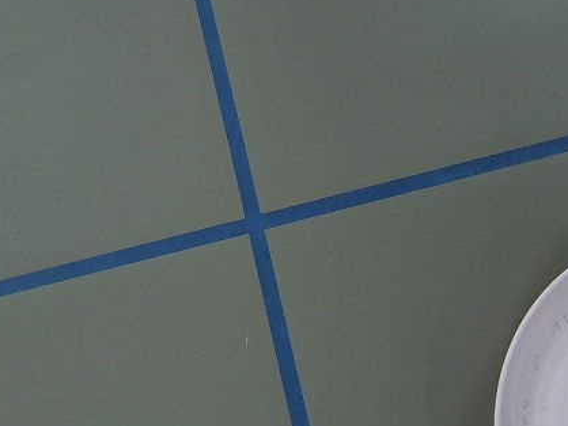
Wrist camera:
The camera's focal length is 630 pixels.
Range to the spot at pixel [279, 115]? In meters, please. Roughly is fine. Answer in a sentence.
The spot at pixel [279, 115] sits 0.40 meters from the camera.
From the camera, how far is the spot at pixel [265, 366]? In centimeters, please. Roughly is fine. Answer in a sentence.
The depth of the spot at pixel [265, 366] is 38 centimeters.
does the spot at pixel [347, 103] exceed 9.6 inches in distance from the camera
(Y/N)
Y
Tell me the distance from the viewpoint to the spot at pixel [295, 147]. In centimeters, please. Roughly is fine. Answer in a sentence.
The distance between the lens and the spot at pixel [295, 147] is 40 centimeters.
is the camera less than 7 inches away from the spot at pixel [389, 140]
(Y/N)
N
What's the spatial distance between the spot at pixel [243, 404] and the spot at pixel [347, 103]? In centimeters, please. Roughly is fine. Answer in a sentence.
The 3D distance between the spot at pixel [243, 404] and the spot at pixel [347, 103] comes to 19 centimeters.
